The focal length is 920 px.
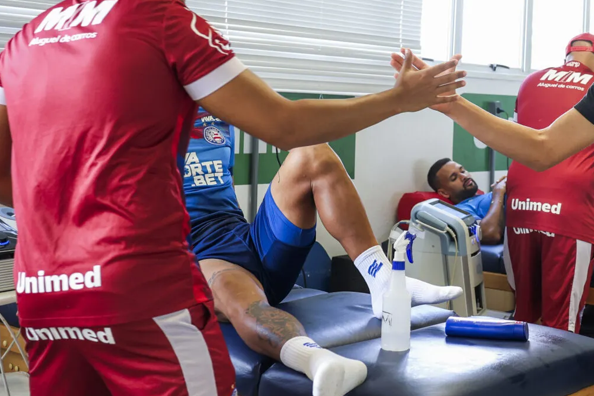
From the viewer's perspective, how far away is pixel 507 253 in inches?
134

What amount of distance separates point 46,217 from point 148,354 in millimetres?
302

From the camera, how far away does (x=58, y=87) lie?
1.66 meters

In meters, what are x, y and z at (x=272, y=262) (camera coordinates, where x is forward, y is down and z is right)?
(2.57, 0.18, -0.07)

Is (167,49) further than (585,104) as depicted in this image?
No

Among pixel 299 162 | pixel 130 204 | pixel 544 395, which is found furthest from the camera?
pixel 299 162

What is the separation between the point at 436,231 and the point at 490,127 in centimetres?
137

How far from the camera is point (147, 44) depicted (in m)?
1.63

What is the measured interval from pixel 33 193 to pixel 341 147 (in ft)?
9.07

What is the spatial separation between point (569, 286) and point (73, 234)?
2074 millimetres

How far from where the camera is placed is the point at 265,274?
259cm

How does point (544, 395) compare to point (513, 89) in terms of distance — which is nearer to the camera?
point (544, 395)

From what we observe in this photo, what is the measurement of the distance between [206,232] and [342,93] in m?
1.84

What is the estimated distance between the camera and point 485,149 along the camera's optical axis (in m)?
5.33

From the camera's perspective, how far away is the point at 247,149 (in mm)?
4028

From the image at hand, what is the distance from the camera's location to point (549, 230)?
3.21 metres

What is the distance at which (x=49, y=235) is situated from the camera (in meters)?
1.68

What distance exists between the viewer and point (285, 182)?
252cm

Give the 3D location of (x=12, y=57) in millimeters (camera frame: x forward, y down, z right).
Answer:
(1772, -260, -522)

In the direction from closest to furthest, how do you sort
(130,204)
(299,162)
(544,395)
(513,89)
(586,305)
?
(130,204)
(544,395)
(299,162)
(586,305)
(513,89)

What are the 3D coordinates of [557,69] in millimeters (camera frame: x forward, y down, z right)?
(3336, -480, 969)

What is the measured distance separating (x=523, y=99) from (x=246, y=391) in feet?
5.84
